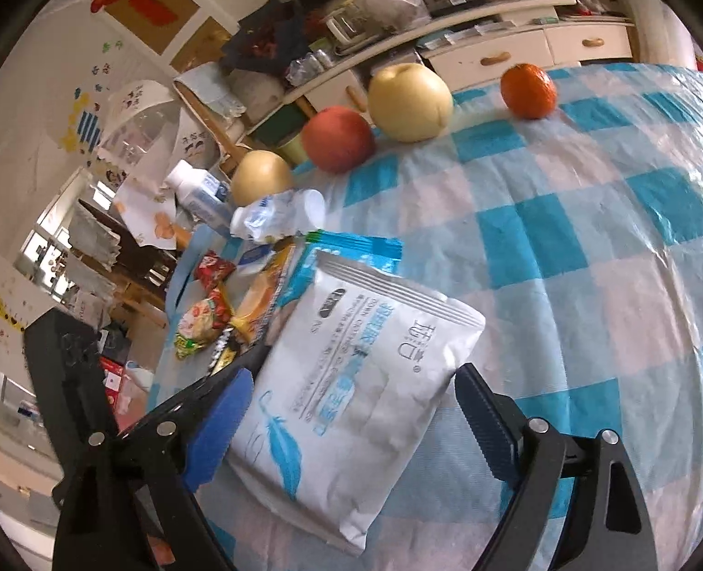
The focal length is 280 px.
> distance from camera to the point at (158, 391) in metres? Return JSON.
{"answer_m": 0.299}
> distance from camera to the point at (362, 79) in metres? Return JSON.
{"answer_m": 0.981}
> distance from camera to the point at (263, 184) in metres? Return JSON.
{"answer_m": 0.292}
